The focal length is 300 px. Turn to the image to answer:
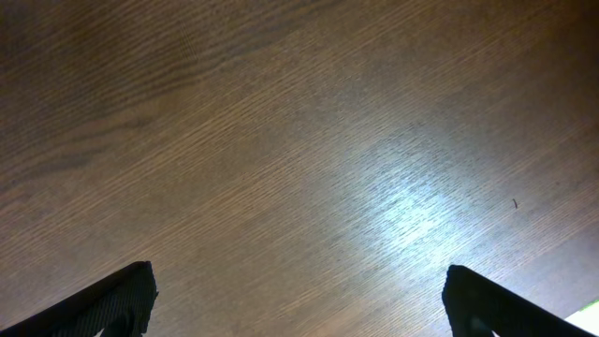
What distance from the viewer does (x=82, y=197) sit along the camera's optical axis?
0.699ft

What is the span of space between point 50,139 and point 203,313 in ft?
0.564

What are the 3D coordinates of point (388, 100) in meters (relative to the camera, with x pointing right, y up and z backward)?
(0.069, 0.050, -0.226)

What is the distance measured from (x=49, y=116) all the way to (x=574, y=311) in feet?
1.616

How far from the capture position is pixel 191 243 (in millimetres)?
233

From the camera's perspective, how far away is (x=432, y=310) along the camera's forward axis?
0.283m

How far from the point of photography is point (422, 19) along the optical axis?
215mm

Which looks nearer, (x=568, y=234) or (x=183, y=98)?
(x=183, y=98)

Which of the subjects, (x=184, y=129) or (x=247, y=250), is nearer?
(x=184, y=129)

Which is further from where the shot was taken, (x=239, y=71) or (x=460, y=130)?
(x=460, y=130)

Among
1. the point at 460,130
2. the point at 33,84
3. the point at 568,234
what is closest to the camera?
the point at 33,84

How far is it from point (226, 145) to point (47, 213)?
0.136 m

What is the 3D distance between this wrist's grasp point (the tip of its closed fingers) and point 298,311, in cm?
19.0

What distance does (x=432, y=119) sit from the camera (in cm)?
23.5

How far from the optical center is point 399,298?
274 mm

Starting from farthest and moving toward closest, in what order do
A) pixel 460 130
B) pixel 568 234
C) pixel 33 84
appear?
pixel 568 234
pixel 460 130
pixel 33 84

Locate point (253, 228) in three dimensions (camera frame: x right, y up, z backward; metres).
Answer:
(-0.034, -0.048, -0.237)

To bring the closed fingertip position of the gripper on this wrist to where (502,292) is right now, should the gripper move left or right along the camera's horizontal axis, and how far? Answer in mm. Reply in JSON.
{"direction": "right", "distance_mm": 49}

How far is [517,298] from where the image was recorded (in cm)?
7.0

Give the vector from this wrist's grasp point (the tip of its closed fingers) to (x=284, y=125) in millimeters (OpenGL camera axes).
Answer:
(-9, 65, -125)

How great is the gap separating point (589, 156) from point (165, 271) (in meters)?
0.371

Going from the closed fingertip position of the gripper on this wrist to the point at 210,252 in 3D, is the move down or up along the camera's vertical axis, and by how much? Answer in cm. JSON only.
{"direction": "down", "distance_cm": 3.2}

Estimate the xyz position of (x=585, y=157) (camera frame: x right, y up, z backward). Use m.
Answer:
(0.253, 0.008, -0.264)

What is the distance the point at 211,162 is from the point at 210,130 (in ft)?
0.075

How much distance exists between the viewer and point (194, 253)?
0.235 meters

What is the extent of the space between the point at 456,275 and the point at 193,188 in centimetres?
18.2

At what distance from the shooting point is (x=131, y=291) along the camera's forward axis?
0.271ft
